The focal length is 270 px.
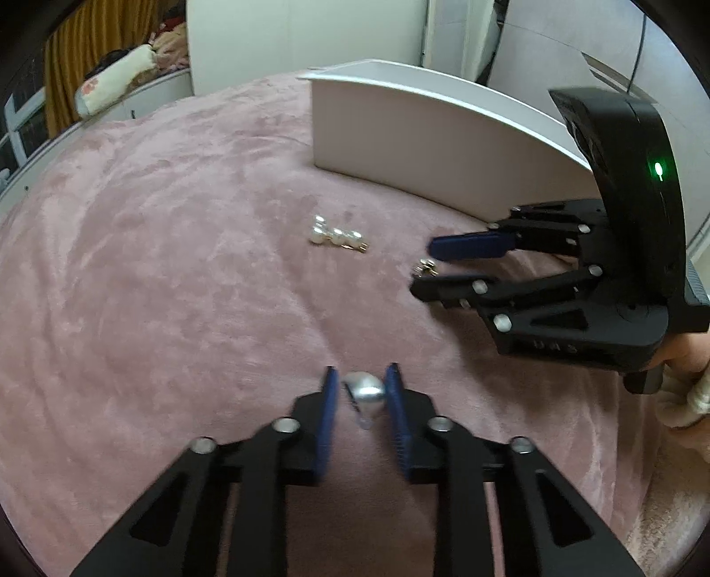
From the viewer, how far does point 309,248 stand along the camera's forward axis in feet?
0.556

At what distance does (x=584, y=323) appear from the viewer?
83 mm

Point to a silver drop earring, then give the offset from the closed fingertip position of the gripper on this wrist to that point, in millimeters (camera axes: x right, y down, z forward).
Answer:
(365, 386), offset (4, 2, -10)

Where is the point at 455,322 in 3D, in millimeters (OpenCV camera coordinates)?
(58, 9, 155)

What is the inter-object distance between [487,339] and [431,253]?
0.229 feet

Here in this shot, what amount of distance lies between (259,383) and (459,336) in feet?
0.365

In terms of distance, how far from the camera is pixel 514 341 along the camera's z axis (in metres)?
0.098

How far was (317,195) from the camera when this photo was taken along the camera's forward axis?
202 mm

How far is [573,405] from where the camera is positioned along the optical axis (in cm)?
13.3

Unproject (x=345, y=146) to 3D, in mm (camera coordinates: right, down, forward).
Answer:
(-11, -141, 211)

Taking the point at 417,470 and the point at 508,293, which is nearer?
the point at 417,470

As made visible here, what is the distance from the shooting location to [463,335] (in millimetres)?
151

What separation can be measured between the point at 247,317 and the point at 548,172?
0.228 meters

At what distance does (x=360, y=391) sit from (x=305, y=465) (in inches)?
2.26

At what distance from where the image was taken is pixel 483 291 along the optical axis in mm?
123

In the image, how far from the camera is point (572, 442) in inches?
4.66

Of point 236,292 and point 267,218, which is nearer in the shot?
point 236,292

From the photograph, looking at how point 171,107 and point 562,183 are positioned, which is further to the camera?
point 171,107
